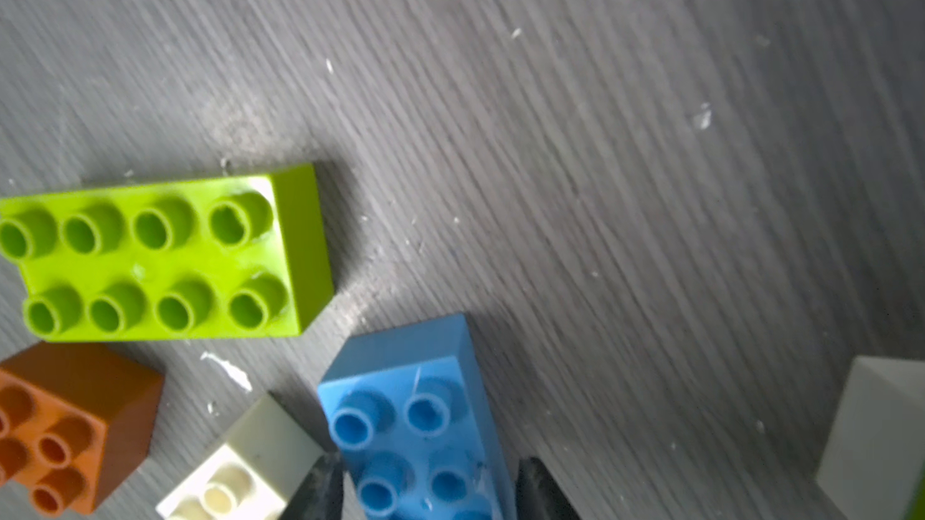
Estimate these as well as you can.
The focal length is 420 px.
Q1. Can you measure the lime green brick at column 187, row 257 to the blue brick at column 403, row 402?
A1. 0.050m

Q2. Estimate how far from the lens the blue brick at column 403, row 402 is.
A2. 0.083m

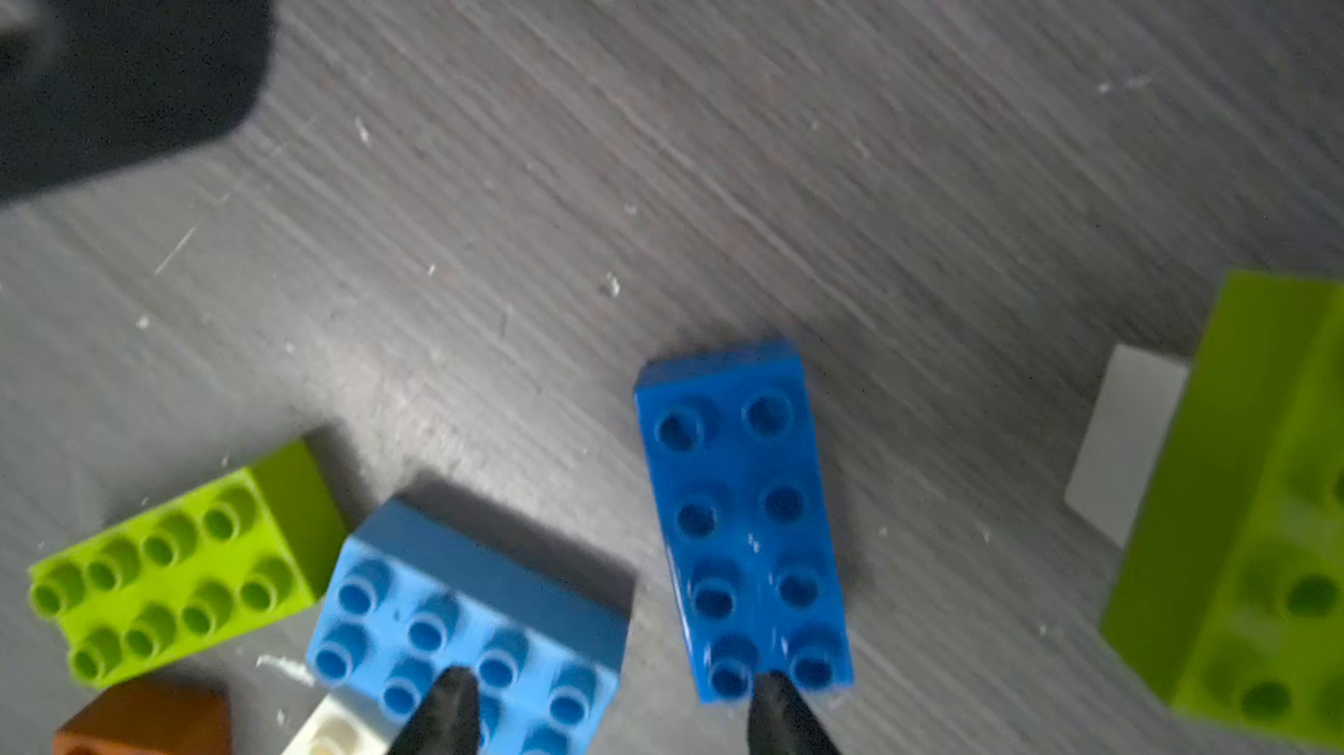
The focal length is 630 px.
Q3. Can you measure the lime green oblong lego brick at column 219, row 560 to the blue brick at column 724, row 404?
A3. 0.113m

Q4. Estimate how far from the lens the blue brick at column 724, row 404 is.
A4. 0.112m

